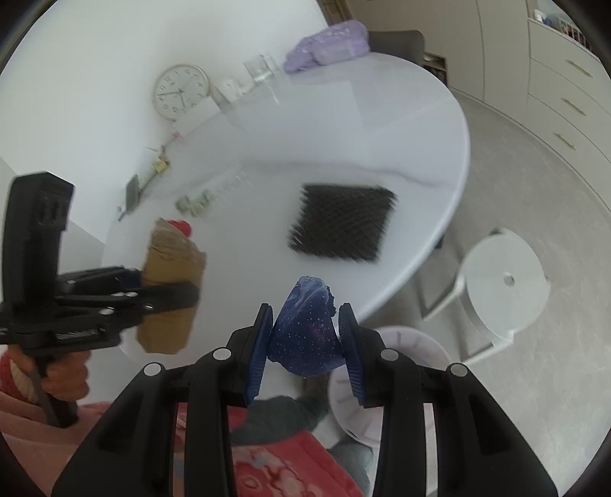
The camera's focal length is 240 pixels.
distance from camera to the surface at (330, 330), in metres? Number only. 0.096
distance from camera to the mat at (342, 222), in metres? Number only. 0.284
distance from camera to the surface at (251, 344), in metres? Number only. 0.081
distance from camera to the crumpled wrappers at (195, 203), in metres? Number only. 0.469
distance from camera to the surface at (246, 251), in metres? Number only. 0.354
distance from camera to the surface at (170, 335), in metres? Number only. 0.129
